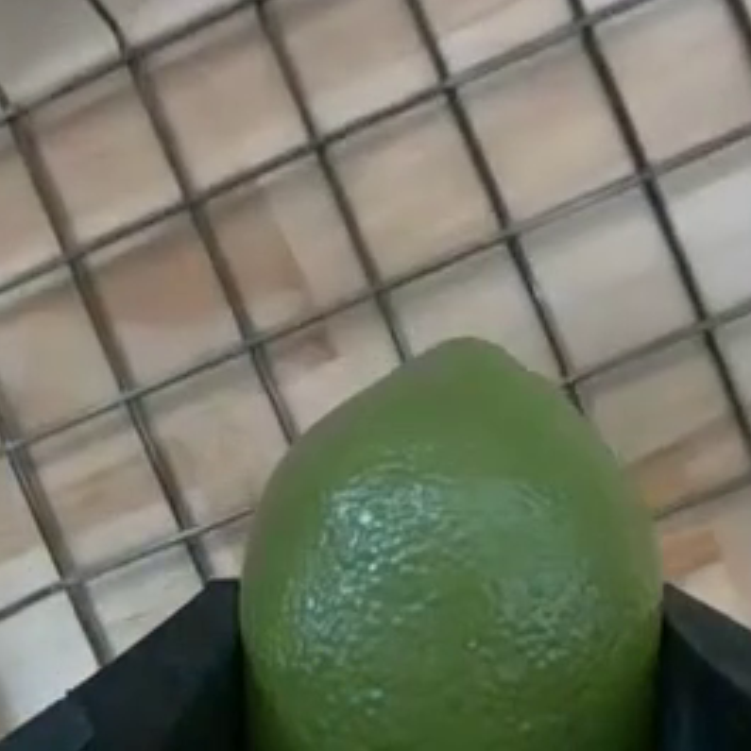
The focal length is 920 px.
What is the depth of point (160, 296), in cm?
17.0
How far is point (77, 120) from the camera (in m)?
0.168
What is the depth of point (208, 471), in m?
0.173
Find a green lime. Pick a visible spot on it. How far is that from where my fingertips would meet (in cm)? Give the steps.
Where the fingertips would meet: at (438, 619), depth ~ 11.0 cm
Green lime: at (449, 616), depth ~ 8.7 cm
Ahead = object depth - fingertip depth = 8.7 - 11.0 = -2.3 cm
Right of the fingertips ~ -0.1 cm
Down from the fingertips ~ -0.4 cm
Total distance = sqrt(ahead**2 + right**2 + down**2) = sqrt((-2.3)**2 + (-0.1)**2 + (-0.4)**2) = 2.3 cm
